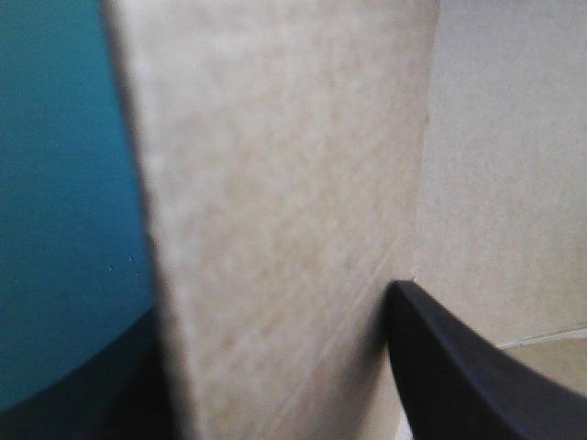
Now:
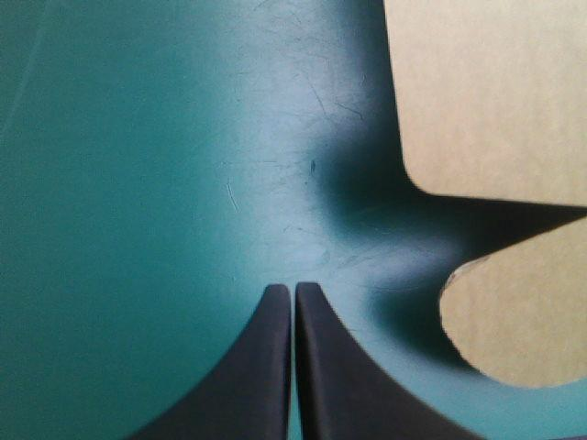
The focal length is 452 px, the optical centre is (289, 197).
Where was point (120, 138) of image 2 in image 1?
out of view
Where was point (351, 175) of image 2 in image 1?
out of view
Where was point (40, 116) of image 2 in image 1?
out of view
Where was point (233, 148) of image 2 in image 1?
out of view
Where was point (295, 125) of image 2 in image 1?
out of view
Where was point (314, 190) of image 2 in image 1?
out of view
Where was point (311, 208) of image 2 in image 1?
out of view
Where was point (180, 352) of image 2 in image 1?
out of view
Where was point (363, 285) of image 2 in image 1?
out of view
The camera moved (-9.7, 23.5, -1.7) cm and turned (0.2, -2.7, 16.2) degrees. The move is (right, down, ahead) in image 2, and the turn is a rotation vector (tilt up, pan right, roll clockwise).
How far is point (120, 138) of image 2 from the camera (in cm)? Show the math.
Same point in image 1: out of view, so can't triangulate
Depth by eye ≈ 27.5 cm
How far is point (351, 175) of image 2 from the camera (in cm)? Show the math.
Same point in image 1: out of view, so can't triangulate
Depth by eye ≈ 28.0 cm
